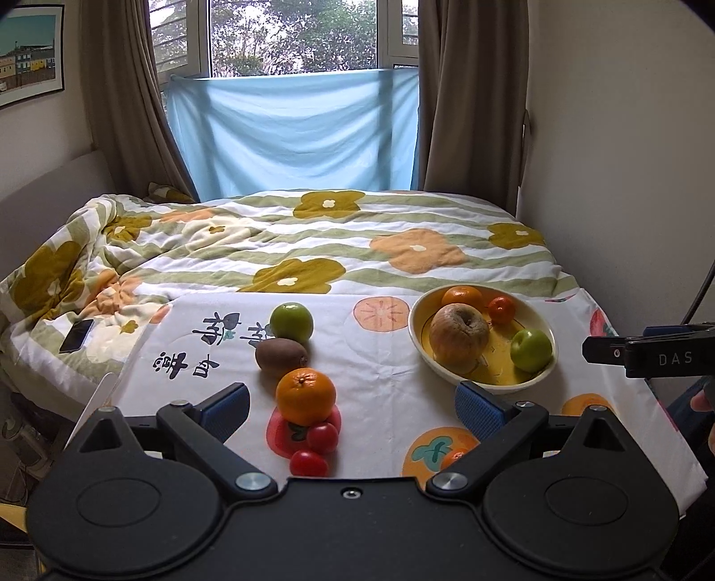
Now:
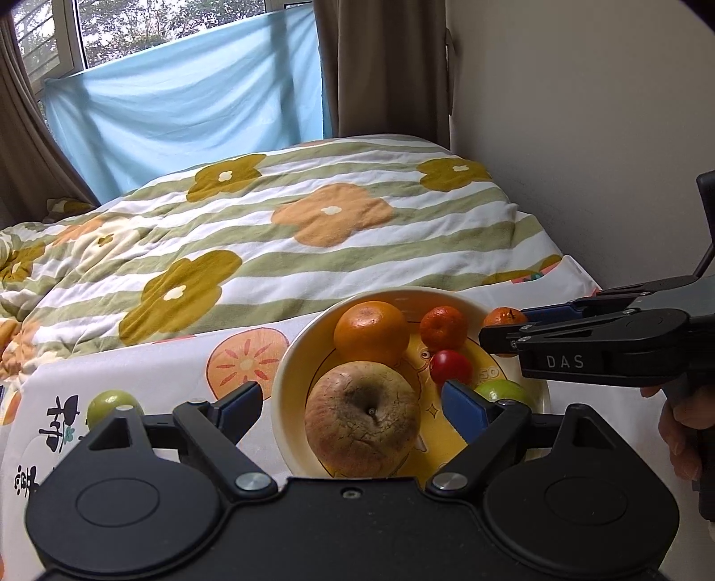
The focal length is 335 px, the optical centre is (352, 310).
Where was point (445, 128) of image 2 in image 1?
[513, 198]
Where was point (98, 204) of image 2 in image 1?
[199, 199]
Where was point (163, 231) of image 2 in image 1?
[272, 235]
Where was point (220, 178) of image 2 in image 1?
[324, 204]
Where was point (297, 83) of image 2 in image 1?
[395, 137]
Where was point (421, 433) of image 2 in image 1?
[485, 358]
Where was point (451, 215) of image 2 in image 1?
[509, 267]
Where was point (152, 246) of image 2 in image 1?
[262, 244]
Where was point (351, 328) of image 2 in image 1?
[453, 295]
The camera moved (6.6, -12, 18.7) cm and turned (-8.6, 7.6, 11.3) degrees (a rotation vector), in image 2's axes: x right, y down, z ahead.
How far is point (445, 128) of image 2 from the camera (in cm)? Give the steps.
In image 1: (513, 198)
Lens distortion: too large to triangulate
Estimated depth ≈ 123.6 cm
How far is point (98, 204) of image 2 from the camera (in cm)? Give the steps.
In image 1: (199, 199)
Lens distortion: too large to triangulate
Estimated depth ≈ 124.4 cm
